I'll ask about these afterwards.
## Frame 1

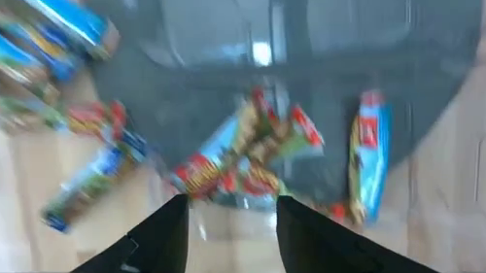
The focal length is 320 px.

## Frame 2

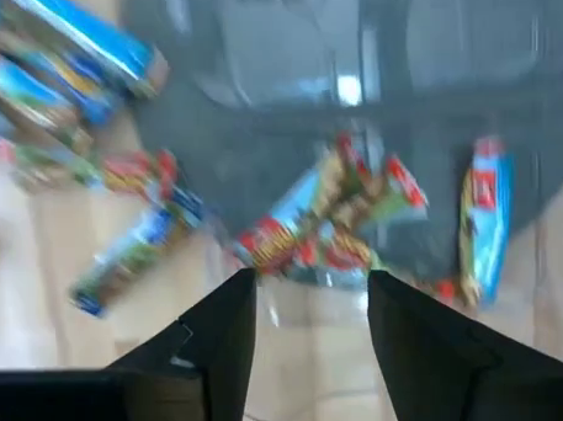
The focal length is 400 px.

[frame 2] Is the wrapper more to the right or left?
Right.
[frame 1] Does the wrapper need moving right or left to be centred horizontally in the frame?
Left.
